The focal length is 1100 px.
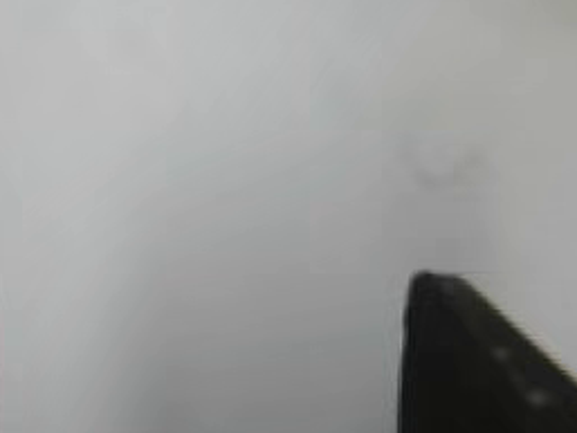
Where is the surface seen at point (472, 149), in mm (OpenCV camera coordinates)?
(49, -18, 302)

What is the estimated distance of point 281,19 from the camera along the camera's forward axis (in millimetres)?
294

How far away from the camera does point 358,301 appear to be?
0.975ft

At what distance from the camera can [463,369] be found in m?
0.101

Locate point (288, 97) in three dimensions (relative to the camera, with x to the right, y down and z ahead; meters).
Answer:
(0.000, -0.031, 0.294)

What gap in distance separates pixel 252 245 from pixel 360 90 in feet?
0.165

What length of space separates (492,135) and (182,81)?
0.084 m

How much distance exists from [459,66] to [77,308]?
0.120 metres

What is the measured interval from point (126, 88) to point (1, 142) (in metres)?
0.036

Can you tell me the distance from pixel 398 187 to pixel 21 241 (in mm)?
100

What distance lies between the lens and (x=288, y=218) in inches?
11.58

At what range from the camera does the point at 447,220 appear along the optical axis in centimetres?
30.2

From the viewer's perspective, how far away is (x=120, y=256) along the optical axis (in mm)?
286

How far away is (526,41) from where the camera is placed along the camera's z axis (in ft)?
0.996

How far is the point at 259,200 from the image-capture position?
0.961 ft

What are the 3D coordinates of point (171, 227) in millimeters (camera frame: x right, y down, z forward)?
(-30, 3, 289)

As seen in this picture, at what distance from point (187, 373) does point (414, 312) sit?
0.180 metres

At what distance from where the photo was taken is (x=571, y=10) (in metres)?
0.306
